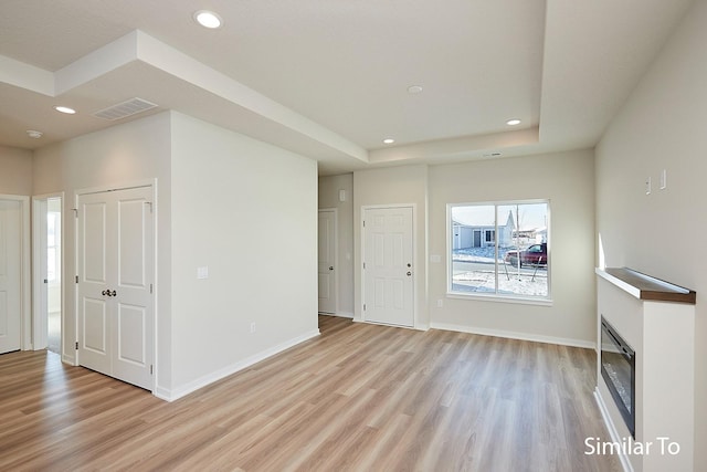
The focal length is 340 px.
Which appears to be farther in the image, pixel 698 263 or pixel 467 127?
pixel 467 127

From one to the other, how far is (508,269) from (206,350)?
4.43 m

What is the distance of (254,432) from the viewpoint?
2676 millimetres

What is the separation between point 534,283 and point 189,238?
4.76 meters

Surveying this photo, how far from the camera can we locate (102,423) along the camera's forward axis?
279cm

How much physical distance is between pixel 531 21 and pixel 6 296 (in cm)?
661

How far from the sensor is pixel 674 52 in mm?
2020

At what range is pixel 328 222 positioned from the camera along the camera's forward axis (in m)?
6.70

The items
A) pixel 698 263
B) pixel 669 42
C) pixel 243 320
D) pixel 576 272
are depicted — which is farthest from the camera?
pixel 576 272

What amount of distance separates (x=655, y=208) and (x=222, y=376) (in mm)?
4115

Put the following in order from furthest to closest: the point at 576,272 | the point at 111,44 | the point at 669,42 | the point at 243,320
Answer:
the point at 576,272 → the point at 243,320 → the point at 111,44 → the point at 669,42

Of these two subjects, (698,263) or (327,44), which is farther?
(327,44)

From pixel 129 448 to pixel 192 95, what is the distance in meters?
2.77

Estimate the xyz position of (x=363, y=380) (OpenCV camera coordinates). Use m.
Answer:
(0.11, 1.55, 3.65)

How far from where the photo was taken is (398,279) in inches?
230

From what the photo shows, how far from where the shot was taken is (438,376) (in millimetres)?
3760

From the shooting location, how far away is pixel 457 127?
4.43 m

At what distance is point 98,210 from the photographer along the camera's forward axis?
383 cm

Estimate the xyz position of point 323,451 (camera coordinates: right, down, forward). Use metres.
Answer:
(-0.22, 1.54, 2.45)

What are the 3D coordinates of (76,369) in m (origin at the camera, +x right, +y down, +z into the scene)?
(-3.20, 1.55, 3.96)

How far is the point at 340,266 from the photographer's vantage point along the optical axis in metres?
6.62

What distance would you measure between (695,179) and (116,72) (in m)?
3.67

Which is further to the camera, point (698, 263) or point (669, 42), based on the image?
point (669, 42)
